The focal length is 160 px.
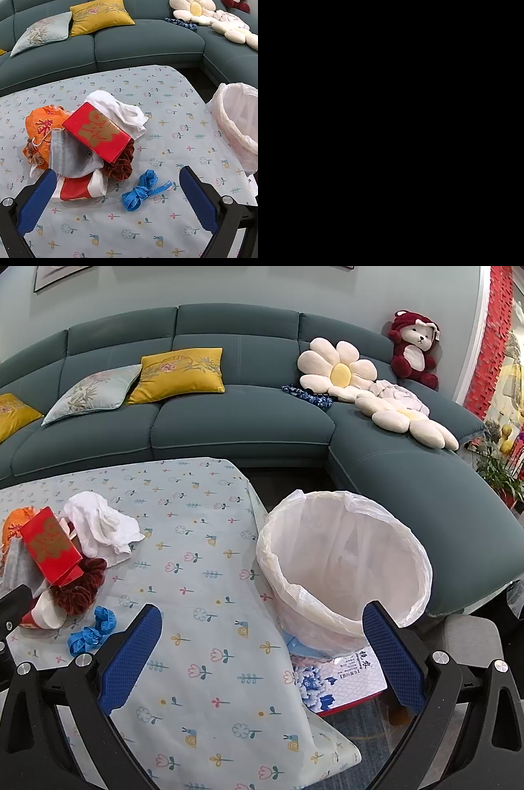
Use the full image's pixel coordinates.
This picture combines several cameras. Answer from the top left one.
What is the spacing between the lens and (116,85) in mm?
429

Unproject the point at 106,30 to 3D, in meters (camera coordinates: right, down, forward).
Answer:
(-0.132, -0.627, 0.849)

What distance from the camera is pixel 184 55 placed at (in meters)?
0.85

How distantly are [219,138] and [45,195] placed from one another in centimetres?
33.5

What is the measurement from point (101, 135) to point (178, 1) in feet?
4.68

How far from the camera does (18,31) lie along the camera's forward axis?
0.92 metres

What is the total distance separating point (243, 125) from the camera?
444 millimetres

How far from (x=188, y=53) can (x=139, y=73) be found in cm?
59.1

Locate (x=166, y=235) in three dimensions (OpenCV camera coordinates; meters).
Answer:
(0.062, 0.166, 0.199)

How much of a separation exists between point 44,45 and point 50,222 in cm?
98.0

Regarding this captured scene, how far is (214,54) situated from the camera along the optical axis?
761 mm

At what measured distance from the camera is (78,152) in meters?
0.24

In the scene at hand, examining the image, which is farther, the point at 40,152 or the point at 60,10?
the point at 60,10

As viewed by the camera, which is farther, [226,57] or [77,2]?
[77,2]

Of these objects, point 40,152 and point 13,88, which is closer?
point 40,152

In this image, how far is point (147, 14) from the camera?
1.05m

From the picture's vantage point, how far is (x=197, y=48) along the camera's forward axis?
2.726 feet

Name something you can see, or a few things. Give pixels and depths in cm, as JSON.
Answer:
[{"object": "grey pouch", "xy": [71, 155], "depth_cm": 22.7}, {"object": "red box", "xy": [96, 132], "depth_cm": 22.7}, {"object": "blue tape", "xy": [141, 190], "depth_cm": 23.3}, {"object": "floral cloth", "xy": [90, 238], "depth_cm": 19.7}, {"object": "dark red scrunchie", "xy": [120, 164], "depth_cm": 24.8}, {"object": "red-and-white packet", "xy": [78, 188], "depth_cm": 22.1}]
